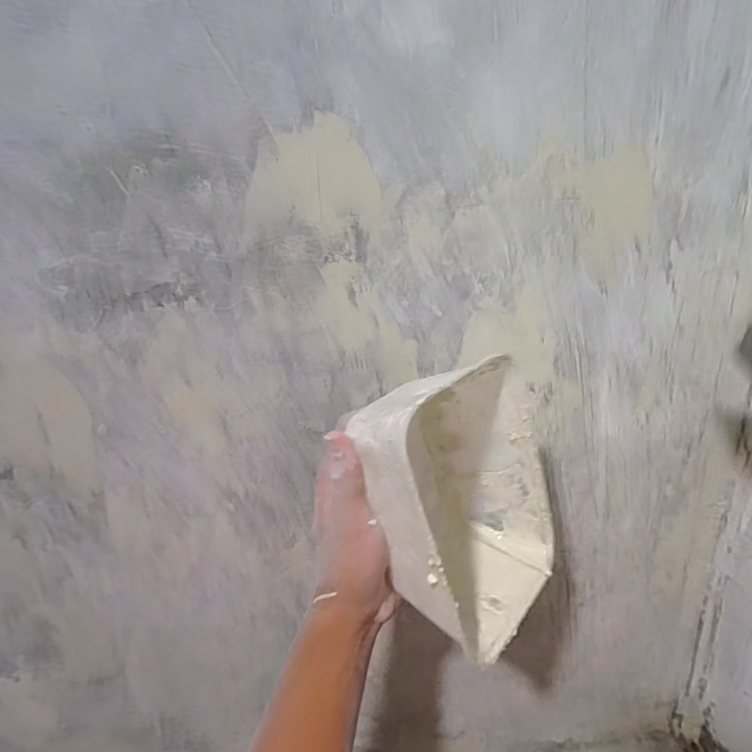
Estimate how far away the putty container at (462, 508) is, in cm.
31.1
